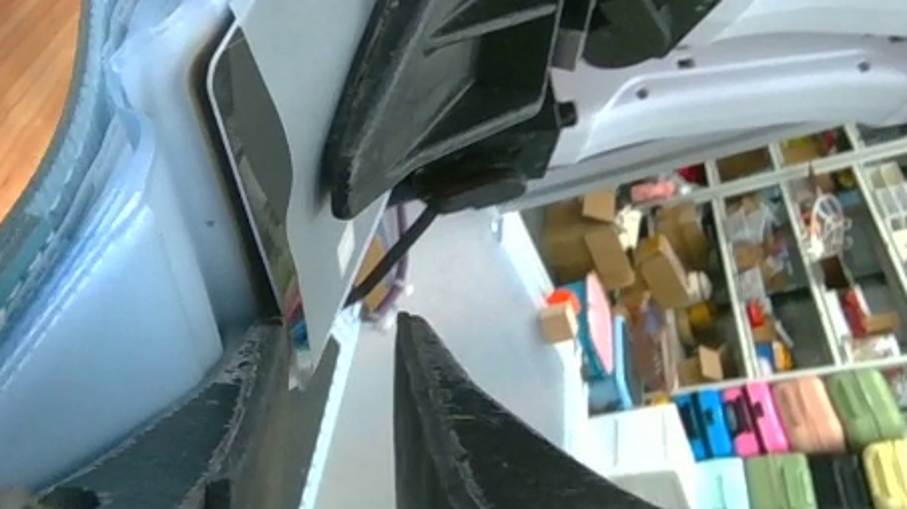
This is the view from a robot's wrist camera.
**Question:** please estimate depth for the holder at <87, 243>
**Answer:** 0.096 meters

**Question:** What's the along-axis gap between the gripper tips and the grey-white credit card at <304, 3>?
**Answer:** 0.019 meters

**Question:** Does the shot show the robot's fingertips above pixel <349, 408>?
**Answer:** yes

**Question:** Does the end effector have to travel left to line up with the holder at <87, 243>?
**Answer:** yes

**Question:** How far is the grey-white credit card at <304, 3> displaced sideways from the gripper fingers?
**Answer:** 0.005 meters to the left

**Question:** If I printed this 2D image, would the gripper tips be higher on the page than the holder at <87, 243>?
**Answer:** no

